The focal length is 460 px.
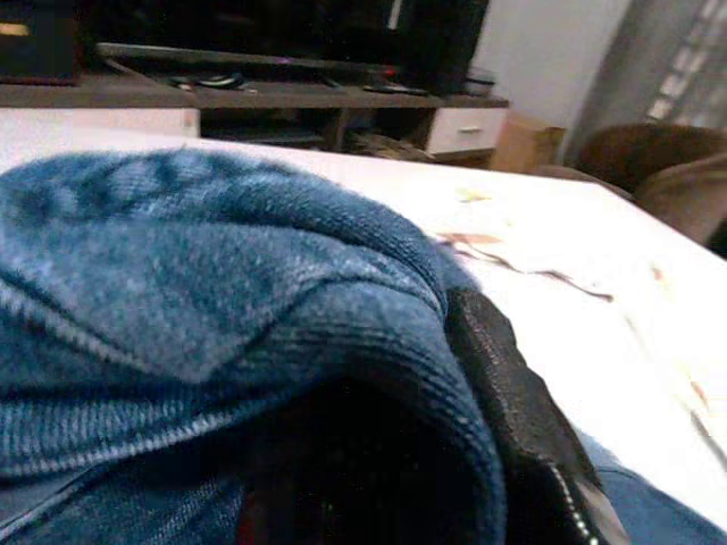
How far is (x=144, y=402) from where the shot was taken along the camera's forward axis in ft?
0.198

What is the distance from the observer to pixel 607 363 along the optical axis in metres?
0.330

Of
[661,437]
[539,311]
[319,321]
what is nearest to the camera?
[319,321]

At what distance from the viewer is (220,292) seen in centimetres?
5.7

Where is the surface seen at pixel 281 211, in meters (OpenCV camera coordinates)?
(-0.012, -0.008, 0.065)

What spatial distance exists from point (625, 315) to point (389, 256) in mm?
397

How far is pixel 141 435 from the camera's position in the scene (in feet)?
0.203

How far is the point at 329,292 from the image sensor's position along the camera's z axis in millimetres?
56

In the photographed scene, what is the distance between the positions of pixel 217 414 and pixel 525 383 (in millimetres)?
42

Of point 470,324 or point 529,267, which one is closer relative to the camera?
point 470,324

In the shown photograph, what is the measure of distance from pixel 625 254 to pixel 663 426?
262 mm

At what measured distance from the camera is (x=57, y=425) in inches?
2.45

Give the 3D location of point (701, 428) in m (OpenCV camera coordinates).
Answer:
(0.208, 0.098, 0.286)

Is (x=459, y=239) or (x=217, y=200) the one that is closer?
(x=217, y=200)

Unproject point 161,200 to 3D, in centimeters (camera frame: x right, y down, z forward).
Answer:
(-3.0, -1.0, 6.8)

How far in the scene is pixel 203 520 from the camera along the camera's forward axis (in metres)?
0.076

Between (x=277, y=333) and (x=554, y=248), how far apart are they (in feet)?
1.585

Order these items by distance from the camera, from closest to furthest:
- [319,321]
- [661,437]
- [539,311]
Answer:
[319,321]
[661,437]
[539,311]

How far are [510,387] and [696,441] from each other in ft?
0.952

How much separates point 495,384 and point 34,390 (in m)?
0.061

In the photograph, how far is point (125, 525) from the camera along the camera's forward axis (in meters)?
0.077

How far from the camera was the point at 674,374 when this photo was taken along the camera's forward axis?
32.7cm
